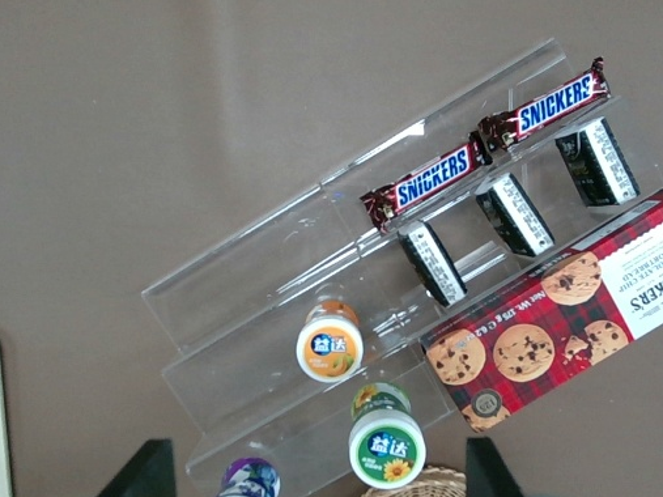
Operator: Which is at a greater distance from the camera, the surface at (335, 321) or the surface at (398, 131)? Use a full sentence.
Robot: Between the surface at (335, 321) and the surface at (398, 131), the greater distance from the camera belongs to the surface at (398, 131).
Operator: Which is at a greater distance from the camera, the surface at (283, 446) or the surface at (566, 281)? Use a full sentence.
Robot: Between the surface at (283, 446) and the surface at (566, 281), the greater distance from the camera belongs to the surface at (283, 446).
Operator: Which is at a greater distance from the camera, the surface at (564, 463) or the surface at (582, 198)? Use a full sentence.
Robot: Between the surface at (564, 463) and the surface at (582, 198), the greater distance from the camera belongs to the surface at (564, 463).
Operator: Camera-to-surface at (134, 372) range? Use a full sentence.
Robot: Seen from the camera, the surface at (134, 372) lies at a depth of 0.596 meters.
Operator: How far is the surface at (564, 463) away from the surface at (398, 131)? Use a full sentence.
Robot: The straight-line distance between the surface at (564, 463) and the surface at (398, 131) is 0.427 meters.
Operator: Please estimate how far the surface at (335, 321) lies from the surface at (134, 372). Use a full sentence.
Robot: The estimated distance from the surface at (134, 372) to the surface at (335, 321) is 0.313 meters.
